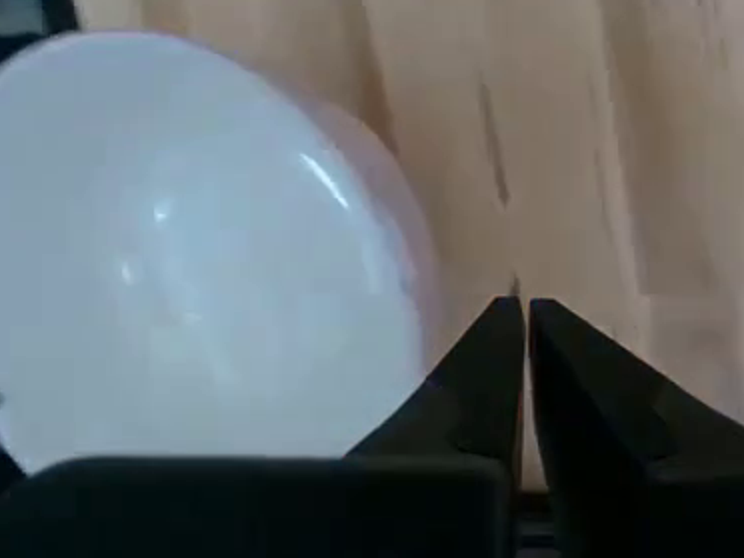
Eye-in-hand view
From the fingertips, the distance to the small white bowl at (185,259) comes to 19.2 centimetres.
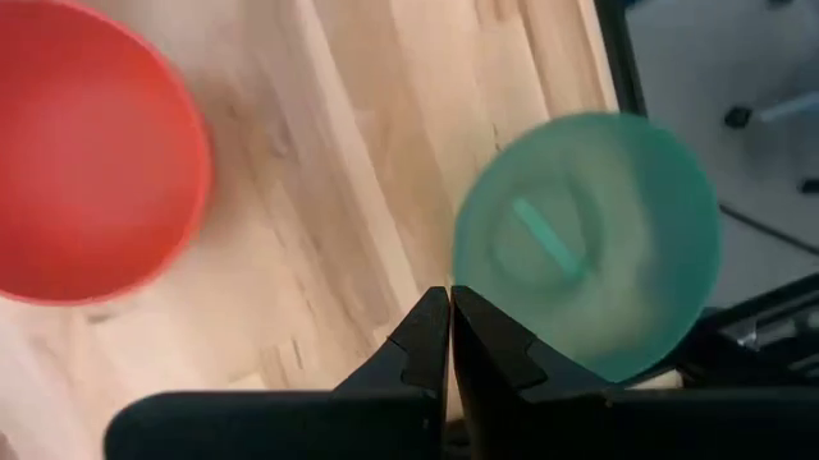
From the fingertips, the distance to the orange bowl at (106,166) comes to 26.9 centimetres.
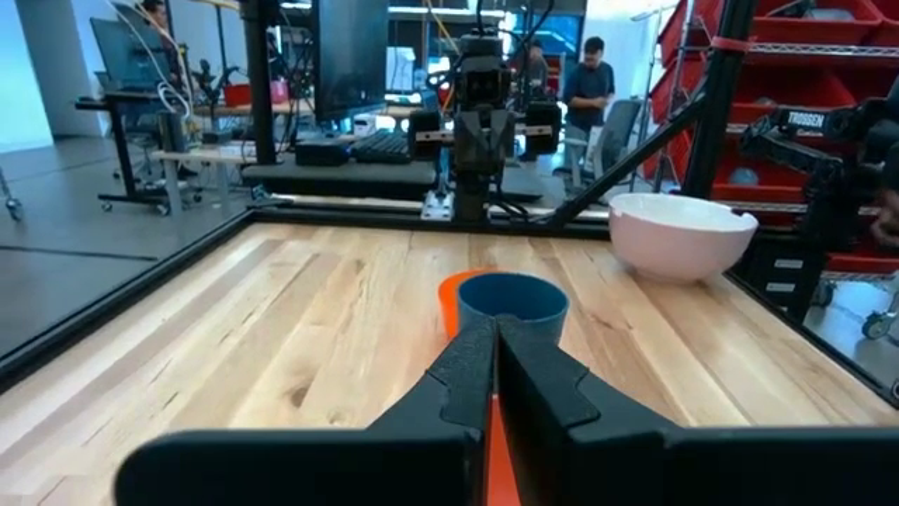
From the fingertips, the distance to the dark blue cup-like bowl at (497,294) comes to 25.0 centimetres.
